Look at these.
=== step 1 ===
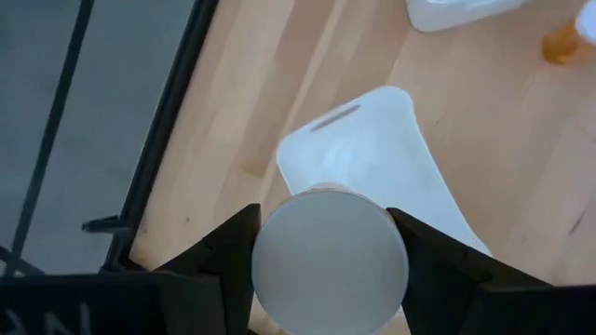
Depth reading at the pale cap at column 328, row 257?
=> Around 3.4in.
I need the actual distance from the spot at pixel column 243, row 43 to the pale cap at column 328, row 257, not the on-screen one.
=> Roughly 14.1in.
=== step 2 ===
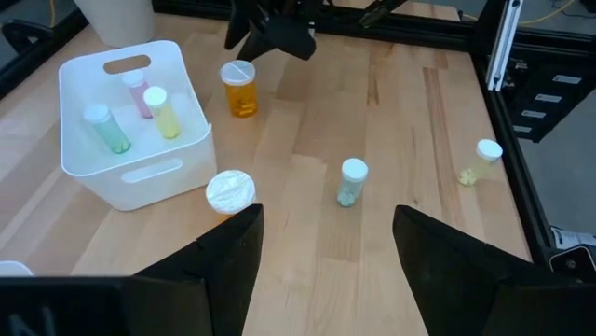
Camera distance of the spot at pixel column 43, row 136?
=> The camera is 15.6in from the spot at pixel column 43, row 136.
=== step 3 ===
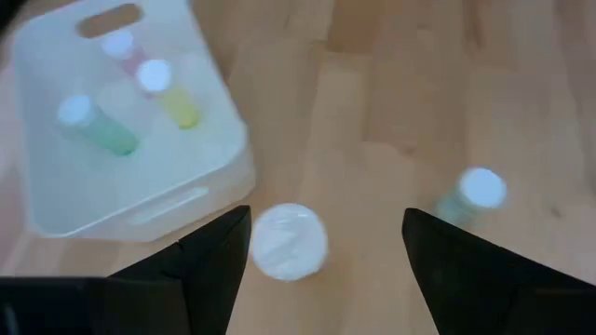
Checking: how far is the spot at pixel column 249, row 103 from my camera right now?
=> About 11.7in from the camera.
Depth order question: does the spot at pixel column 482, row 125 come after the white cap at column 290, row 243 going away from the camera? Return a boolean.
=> True
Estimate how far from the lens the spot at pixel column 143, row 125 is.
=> It's about 11.4in away.
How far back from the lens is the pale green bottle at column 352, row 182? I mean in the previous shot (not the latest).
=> Depth: 12.3in.
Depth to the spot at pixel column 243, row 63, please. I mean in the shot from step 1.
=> Approximately 15.1in.
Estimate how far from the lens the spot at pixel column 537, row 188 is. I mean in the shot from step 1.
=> I'd estimate 12.6in.
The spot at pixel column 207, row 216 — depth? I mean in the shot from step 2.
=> About 13.3in from the camera.
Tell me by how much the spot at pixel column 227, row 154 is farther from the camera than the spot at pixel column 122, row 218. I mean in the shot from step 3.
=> 3.6in behind.
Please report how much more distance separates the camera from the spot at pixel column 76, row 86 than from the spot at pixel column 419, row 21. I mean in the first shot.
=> The spot at pixel column 76, row 86 sits 30.4in further back.
